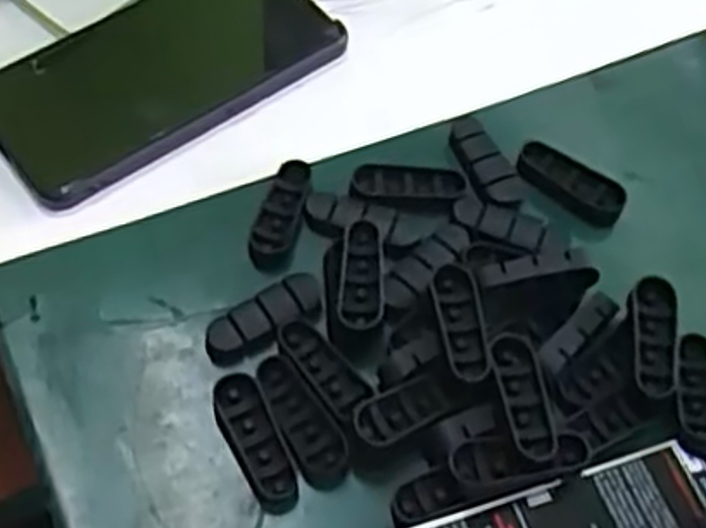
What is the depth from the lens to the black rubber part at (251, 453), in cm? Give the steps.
Edge pixels: (224, 377), (287, 513)
Physical size across the view ≈ 5.3 cm
Size in the image = √((287 − 224)² + (513 − 377)²) = 150 px
Focal length ≈ 1030 px
Depth = focal length × physical size / size in the image = 1030 × 5.3 / 150 = 36.4 cm
